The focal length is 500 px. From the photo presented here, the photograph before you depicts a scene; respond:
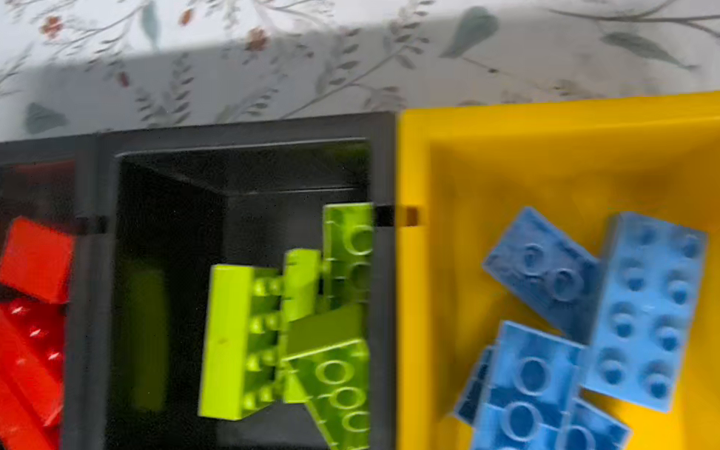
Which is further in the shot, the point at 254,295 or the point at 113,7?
the point at 113,7

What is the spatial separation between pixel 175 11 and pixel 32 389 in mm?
202

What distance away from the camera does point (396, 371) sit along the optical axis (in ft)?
0.541

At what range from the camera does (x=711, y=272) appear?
0.557 ft

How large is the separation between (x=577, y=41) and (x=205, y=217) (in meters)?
0.200

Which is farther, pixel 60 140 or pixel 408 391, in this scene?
pixel 60 140

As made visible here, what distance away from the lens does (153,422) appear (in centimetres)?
21.8

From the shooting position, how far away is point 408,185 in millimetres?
169

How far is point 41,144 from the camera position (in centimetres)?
21.7

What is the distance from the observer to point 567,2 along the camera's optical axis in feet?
0.779

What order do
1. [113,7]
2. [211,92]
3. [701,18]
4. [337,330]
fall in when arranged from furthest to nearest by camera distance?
[113,7]
[211,92]
[701,18]
[337,330]

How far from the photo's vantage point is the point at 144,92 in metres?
0.302

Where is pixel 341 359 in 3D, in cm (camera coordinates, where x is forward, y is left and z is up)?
(19.6, 0.6, -4.9)

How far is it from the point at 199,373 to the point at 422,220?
14.4 cm

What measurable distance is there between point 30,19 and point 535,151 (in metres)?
0.322

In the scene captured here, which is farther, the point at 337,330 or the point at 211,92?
the point at 211,92

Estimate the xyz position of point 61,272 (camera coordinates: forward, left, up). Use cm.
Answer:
(26.0, 14.4, -2.2)

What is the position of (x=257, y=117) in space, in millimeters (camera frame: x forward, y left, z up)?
(279, 54, 55)

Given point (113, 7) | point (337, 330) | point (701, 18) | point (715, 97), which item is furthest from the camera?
point (113, 7)

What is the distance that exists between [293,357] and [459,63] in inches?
6.13

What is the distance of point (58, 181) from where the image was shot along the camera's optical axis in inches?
9.29

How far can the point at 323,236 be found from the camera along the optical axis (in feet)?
0.847

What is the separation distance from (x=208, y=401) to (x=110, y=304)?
0.061 metres
